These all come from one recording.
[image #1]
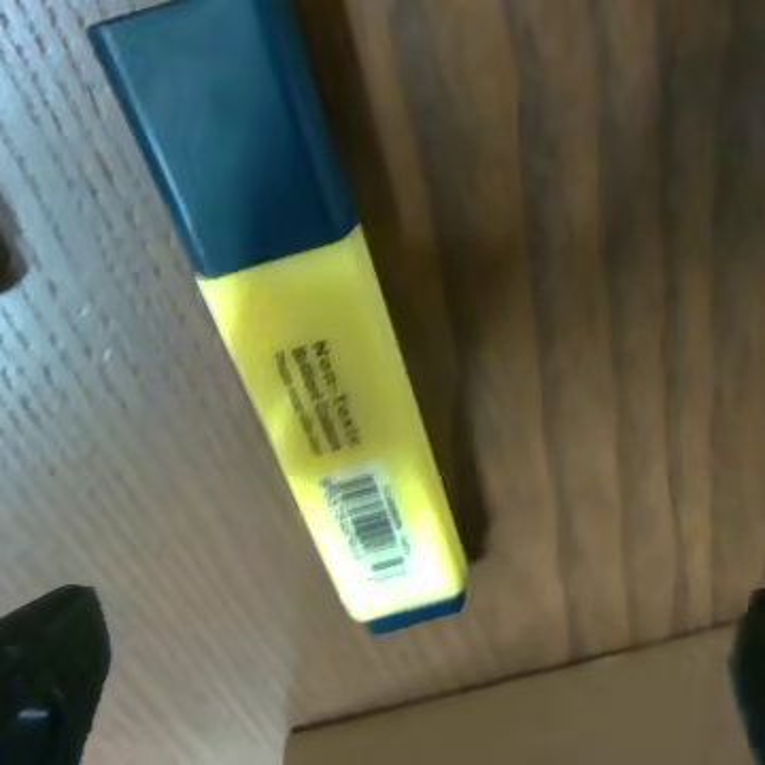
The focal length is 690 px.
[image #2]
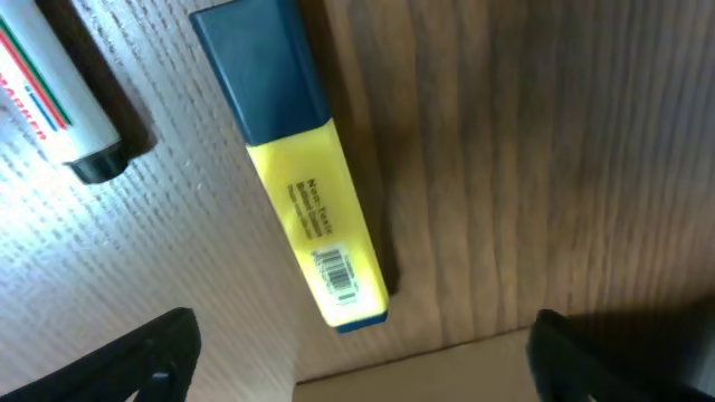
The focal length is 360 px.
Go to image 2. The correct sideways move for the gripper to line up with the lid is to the left.
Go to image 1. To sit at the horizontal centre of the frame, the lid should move right.
